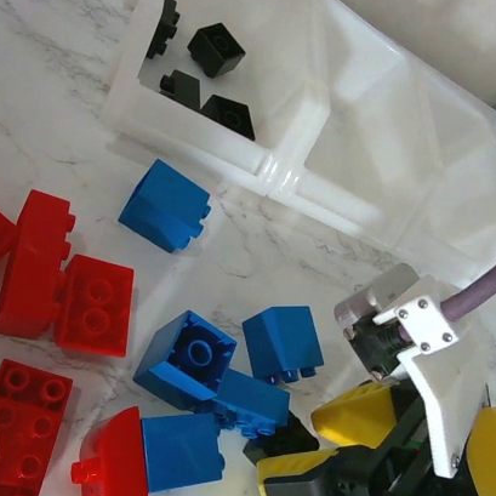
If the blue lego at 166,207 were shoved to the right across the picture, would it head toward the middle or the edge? the middle
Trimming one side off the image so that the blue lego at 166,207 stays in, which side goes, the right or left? right
